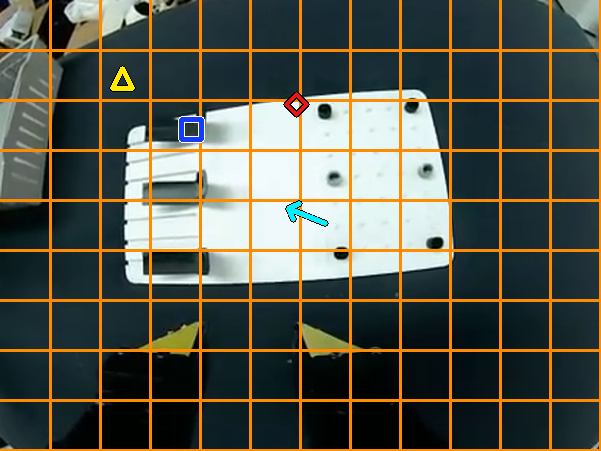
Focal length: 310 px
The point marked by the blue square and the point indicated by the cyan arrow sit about 11 centimetres from each other.
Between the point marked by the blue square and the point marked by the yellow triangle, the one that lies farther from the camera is the point marked by the yellow triangle.
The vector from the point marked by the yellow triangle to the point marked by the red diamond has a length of 22 centimetres.
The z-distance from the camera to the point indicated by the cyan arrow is 25 centimetres.
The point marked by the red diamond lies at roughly 26 centimetres from the camera.
